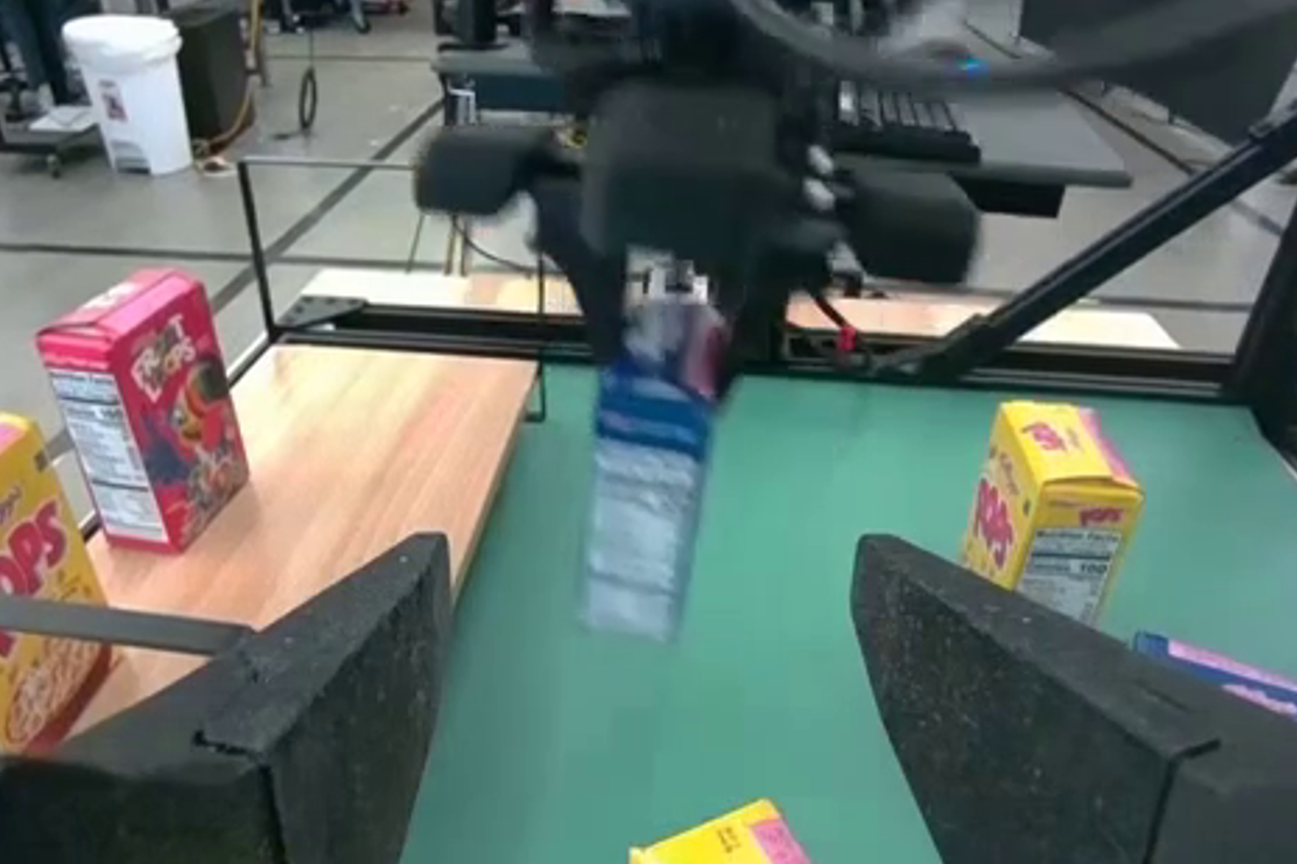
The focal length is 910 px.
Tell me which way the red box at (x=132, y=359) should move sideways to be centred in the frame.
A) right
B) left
A)
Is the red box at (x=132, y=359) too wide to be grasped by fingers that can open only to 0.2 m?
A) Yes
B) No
B)
